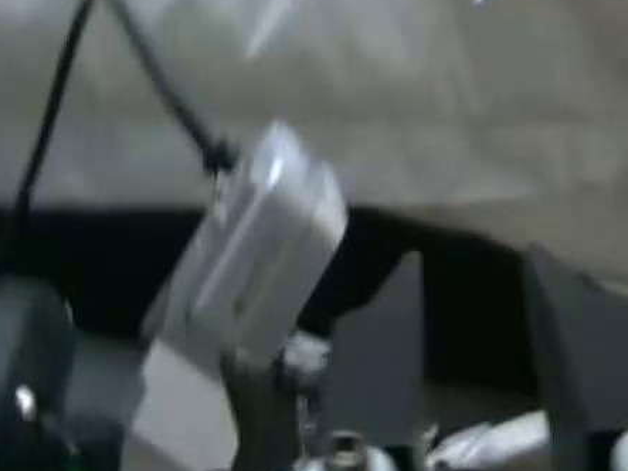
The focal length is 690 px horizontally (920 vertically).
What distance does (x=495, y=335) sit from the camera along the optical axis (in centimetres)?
54.5

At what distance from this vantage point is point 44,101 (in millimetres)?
403

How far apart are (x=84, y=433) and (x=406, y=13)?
26.4cm

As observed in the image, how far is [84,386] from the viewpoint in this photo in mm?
190

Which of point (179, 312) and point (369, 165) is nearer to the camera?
point (179, 312)

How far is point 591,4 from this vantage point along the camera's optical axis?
1.192 feet

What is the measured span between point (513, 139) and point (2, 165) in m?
0.295

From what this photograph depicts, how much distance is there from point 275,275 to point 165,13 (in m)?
0.231

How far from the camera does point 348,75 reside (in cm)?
39.7

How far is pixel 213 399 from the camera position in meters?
0.189

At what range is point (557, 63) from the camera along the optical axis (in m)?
0.387

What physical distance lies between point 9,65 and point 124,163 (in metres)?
0.068

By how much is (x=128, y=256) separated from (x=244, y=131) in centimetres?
10.1

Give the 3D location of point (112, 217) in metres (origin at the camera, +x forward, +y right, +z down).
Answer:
(0.443, -0.118, -0.008)

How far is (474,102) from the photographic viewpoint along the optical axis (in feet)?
1.327

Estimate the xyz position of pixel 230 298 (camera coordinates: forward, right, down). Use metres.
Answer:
(0.182, -0.020, 0.012)

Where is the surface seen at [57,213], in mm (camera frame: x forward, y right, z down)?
(439, -148, -10)

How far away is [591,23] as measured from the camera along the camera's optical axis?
0.372 metres

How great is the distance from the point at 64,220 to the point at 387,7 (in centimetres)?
21.5

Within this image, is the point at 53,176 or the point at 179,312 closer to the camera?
the point at 179,312
